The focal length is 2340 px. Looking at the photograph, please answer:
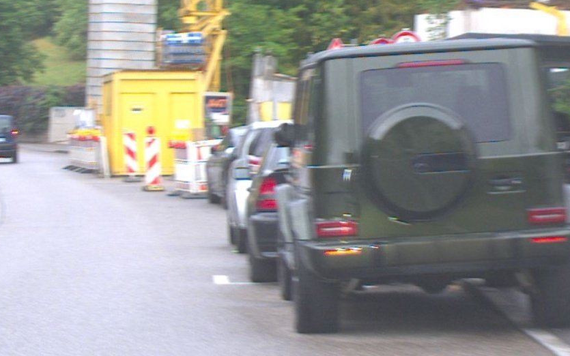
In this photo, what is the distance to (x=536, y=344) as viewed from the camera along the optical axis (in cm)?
1554

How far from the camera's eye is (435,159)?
49.7ft

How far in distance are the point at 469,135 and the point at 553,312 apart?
1.70 meters

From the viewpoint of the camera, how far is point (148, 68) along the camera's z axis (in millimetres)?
71091

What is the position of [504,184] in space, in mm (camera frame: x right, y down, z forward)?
(1438, 43, 15399)

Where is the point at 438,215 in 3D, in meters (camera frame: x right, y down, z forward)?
(1.01, 0.25, 15.36)

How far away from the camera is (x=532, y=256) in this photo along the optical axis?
15.4 metres

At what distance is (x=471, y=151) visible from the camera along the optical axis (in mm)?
15118

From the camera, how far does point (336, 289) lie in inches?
620

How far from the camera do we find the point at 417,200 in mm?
15095

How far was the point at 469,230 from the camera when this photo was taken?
1542cm

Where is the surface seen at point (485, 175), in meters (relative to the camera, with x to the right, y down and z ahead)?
(1.29, -0.01, 15.09)

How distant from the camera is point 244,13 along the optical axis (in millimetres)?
73050
